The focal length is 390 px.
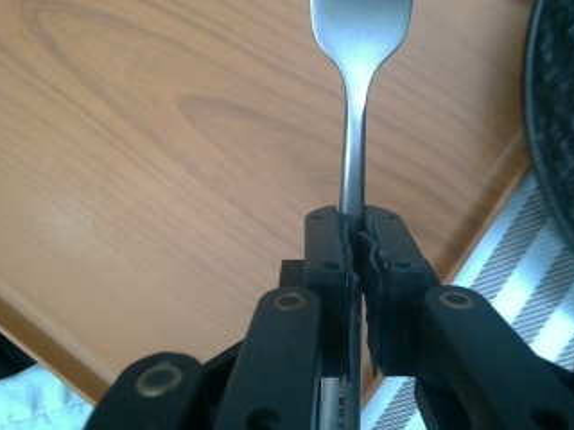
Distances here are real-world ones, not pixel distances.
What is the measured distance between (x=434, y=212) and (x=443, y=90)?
53 mm

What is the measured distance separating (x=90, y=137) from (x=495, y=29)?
20.0 cm

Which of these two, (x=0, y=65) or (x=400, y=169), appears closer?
(x=400, y=169)

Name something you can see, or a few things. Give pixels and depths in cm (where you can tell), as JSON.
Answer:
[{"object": "brown wooden tray", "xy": [119, 135], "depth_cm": 20.5}, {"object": "silver fork", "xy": [354, 135]}]

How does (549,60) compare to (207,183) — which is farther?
(207,183)

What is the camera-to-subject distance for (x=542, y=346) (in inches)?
6.20

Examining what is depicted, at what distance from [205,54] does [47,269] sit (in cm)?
14.1

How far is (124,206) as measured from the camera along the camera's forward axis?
20.5 cm

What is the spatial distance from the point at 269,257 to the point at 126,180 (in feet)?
0.28

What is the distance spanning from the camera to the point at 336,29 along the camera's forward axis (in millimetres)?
89

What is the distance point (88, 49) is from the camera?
0.683ft

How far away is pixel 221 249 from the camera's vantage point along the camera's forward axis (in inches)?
7.56

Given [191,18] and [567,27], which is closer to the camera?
[567,27]

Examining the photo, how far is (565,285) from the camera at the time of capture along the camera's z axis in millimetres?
154

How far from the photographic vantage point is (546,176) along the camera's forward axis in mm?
129

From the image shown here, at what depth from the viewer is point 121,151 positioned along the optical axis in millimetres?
205

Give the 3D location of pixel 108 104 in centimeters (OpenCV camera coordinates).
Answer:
(-9.1, -5.6, 20.6)

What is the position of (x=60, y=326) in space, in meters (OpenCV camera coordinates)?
(-0.120, 0.060, 0.216)
